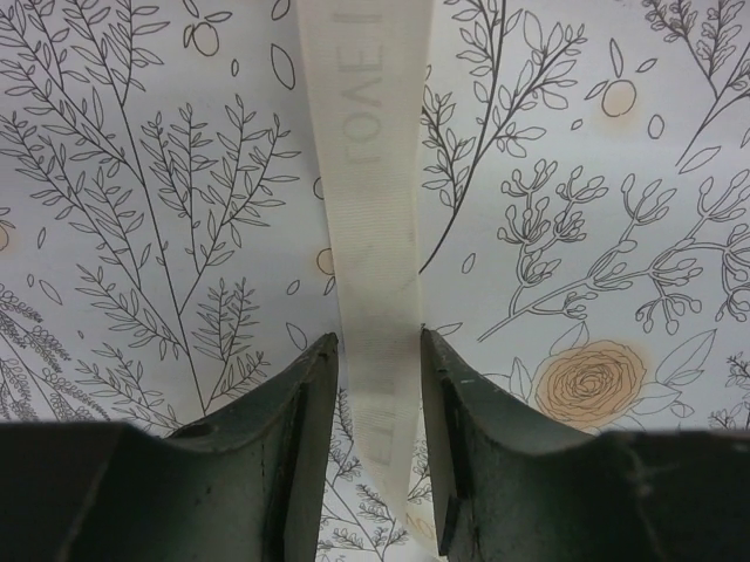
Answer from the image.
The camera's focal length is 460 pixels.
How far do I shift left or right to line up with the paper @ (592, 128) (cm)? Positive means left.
-5.8

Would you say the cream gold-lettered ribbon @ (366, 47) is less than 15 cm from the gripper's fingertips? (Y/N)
Y

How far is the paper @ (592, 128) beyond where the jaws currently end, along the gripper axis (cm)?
2.8

